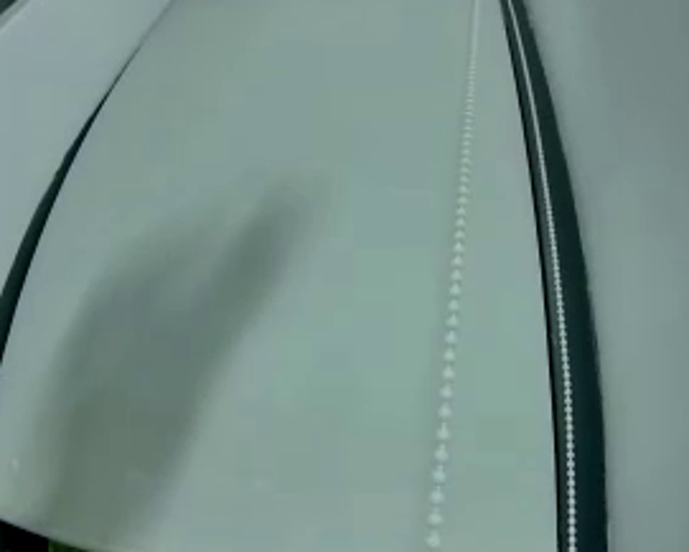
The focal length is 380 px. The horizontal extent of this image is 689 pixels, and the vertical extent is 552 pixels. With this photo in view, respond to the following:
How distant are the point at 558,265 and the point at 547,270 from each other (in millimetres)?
11

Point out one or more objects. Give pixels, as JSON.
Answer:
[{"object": "chain", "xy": [448, 324]}]

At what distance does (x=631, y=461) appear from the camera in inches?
6.56

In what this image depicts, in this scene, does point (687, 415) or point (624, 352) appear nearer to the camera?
point (687, 415)

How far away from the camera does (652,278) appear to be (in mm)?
169

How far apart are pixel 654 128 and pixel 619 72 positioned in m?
0.072

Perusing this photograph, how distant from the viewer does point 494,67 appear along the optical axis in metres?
0.442

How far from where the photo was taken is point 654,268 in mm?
166

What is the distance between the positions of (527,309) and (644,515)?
0.171 metres

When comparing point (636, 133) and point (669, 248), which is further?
point (636, 133)

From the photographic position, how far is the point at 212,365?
252mm

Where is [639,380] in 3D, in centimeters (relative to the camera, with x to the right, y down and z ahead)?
(16.8, 5.0, 17.3)

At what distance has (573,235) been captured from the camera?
30.6 cm

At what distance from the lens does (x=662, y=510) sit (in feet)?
0.398

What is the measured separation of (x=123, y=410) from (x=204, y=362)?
6.6cm

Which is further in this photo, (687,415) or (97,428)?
(97,428)

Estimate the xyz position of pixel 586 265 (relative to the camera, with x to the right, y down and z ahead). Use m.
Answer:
(0.197, -0.019, 0.288)

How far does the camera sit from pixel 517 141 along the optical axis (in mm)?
368
